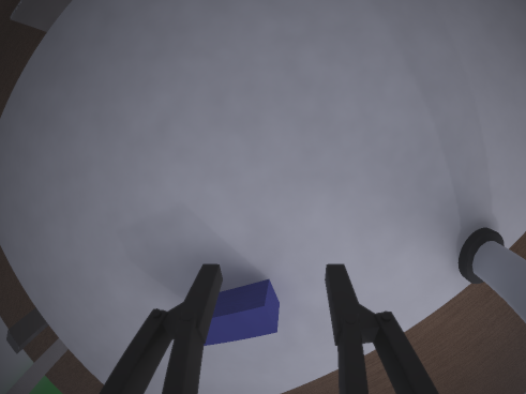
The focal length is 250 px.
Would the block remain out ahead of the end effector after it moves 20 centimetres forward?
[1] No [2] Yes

[1] No

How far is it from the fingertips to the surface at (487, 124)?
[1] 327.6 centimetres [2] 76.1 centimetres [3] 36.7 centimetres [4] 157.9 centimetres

[3] 36.7 centimetres

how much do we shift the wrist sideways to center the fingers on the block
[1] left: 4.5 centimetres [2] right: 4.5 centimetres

[1] left: 4.5 centimetres

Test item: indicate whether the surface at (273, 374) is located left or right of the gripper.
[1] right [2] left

[2] left

